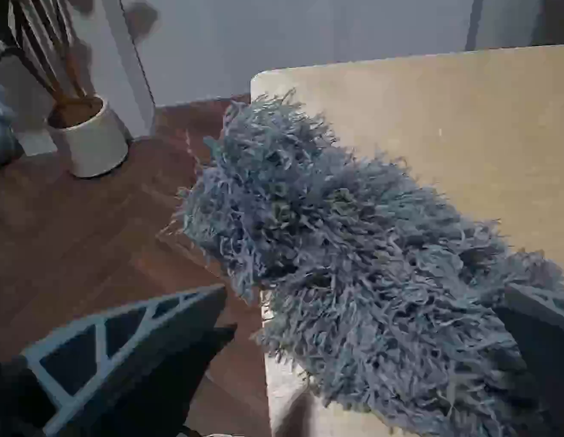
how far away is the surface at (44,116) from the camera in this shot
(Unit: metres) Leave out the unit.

1.55

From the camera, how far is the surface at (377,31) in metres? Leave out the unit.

1.46

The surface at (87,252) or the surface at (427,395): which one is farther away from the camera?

surface at (87,252)

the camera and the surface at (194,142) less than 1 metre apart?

no

